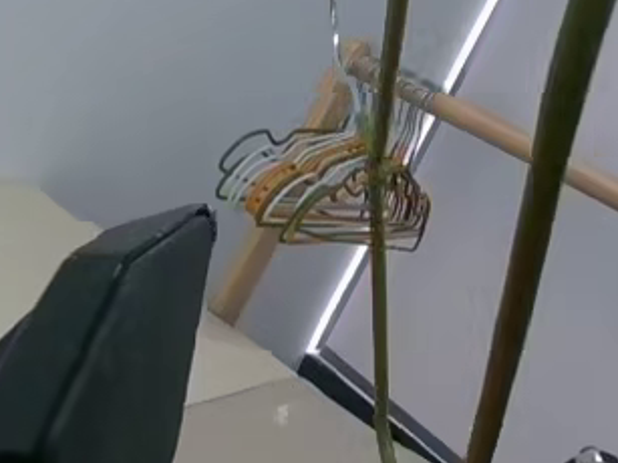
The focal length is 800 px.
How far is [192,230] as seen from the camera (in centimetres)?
9.9

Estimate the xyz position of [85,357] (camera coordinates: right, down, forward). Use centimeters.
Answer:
(-1.9, 1.1, 7.0)

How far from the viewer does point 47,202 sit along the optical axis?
960mm

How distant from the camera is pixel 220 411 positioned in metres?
0.673

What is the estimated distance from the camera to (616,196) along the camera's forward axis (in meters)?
0.718

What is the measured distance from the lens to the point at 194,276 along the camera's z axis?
0.334 feet

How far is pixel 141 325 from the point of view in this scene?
8.1cm

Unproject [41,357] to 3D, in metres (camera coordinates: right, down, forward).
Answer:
(-0.022, 0.011, 0.070)

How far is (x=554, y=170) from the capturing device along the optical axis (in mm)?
86

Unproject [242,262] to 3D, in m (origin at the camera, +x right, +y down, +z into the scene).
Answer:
(-0.068, 0.032, 0.864)

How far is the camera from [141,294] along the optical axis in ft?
0.266

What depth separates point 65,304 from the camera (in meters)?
0.076
